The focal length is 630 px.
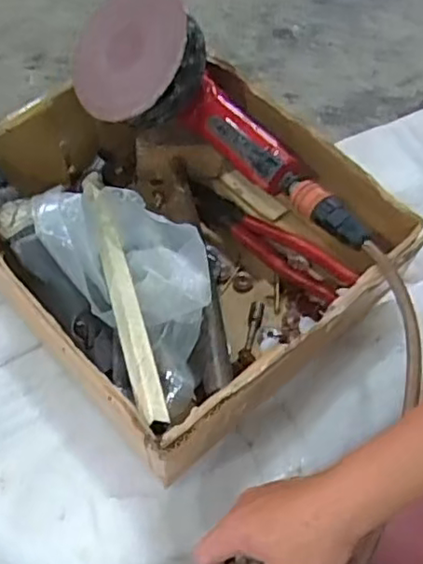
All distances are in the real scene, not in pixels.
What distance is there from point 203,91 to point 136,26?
80mm

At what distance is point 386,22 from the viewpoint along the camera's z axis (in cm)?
179.8

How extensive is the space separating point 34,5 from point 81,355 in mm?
1585

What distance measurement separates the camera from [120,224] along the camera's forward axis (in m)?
0.552

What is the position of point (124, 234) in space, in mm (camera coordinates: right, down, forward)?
(-76, -41, 552)

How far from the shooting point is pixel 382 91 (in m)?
1.712

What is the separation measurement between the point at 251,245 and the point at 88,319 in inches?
7.30

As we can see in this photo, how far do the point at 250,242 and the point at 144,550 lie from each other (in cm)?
29.4

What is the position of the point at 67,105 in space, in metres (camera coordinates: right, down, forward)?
(-0.127, -0.155, 0.564)

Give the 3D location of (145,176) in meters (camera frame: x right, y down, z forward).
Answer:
(-0.066, -0.105, 0.639)

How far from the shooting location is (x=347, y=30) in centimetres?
180.8

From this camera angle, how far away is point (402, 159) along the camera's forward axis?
3.052 ft

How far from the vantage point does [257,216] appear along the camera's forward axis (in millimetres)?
641

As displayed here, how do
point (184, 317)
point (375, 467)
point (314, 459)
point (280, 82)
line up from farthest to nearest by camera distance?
point (280, 82) → point (314, 459) → point (184, 317) → point (375, 467)

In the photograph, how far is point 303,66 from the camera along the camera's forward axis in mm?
1750

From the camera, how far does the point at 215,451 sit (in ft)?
1.731

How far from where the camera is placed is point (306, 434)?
1.802ft

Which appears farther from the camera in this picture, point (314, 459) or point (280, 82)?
point (280, 82)

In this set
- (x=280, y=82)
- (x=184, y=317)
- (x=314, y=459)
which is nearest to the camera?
(x=184, y=317)

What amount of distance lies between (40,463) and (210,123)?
0.317 metres

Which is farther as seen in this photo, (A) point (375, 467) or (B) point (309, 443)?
(B) point (309, 443)

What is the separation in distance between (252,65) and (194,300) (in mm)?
1387

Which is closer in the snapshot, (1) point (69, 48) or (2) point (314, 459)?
(2) point (314, 459)
